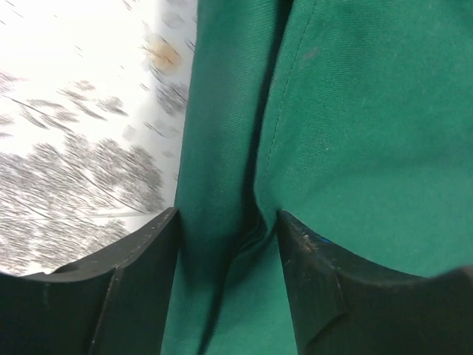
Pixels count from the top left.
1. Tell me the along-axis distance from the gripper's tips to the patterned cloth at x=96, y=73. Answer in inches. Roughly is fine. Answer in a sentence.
Along where the gripper points, the separation between its tips and the patterned cloth at x=96, y=73 is 2 in.
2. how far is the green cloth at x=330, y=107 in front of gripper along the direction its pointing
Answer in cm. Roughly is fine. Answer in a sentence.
In the pointing direction, the distance still to close between the jaws and the green cloth at x=330, y=107 is 5 cm.
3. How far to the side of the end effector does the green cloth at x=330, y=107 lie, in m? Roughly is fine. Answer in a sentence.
The left/right gap between the gripper fingers and the green cloth at x=330, y=107 measures 0.05 m to the right.
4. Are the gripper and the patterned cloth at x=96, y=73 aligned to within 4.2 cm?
no
